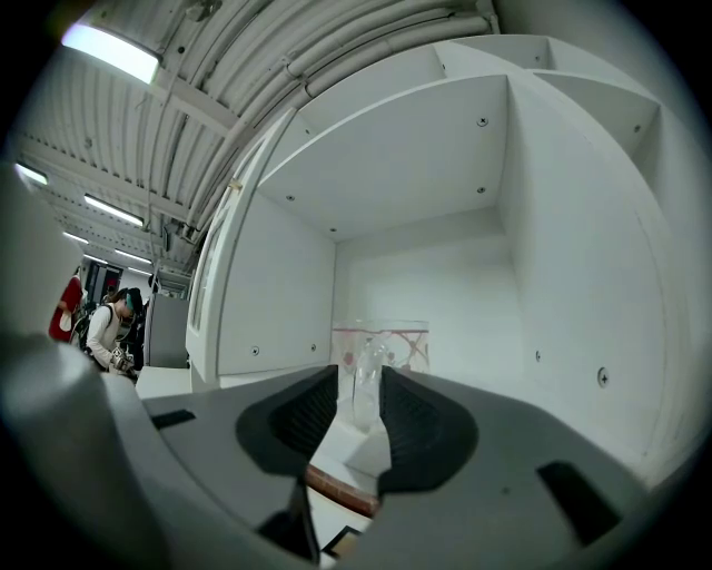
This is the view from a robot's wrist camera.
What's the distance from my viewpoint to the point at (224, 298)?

approximately 8.0 in

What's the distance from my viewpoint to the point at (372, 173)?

approximately 9.2 in

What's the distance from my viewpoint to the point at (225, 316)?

approximately 7.9 in

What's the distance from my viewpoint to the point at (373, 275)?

approximately 14.5 in

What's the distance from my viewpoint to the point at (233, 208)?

approximately 9.2 in

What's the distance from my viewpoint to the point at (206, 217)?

approximately 62.9 in

